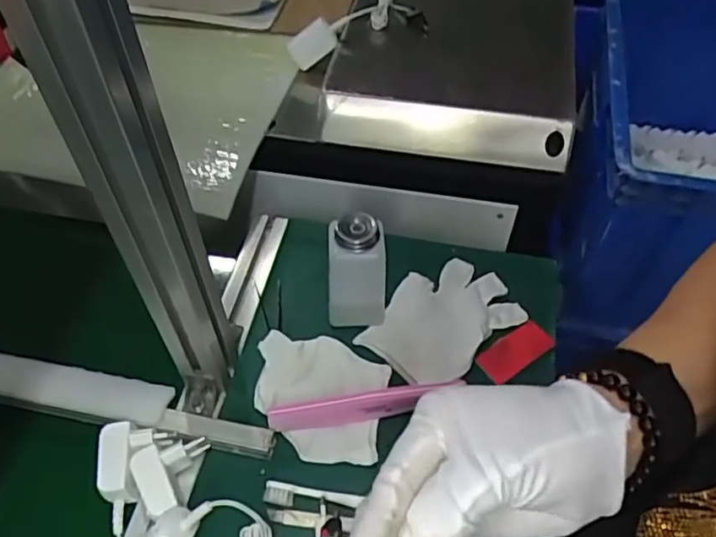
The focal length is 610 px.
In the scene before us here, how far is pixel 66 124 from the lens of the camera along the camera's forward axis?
1.043ft

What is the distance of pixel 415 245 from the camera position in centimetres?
66.3

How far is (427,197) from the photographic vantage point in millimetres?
751

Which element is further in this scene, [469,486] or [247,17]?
[247,17]

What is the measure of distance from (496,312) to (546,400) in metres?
0.354

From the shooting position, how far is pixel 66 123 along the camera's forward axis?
0.317 metres

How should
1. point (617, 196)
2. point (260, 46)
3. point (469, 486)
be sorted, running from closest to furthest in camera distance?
point (469, 486) < point (617, 196) < point (260, 46)

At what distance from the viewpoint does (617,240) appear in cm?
69.1

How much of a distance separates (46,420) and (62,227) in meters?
0.219

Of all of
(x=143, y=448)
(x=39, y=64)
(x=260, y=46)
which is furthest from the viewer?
(x=260, y=46)

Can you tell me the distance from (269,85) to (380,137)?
8.55 inches

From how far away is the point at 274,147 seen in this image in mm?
724

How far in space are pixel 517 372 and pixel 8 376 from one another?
1.519ft

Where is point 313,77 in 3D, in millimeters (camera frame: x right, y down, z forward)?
(-57, -244, 776)

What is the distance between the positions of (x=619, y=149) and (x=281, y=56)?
1.379ft

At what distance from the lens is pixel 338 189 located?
76.9 centimetres

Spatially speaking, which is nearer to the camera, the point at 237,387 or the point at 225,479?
the point at 225,479

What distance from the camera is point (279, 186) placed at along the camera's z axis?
78.6 centimetres

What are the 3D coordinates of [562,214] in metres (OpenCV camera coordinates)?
(0.260, -0.069, 0.772)

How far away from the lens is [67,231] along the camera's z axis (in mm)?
661

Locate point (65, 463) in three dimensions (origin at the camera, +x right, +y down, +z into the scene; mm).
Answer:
(-266, 178, 552)

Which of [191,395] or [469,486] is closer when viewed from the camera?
[469,486]

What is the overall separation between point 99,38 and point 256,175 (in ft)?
1.606
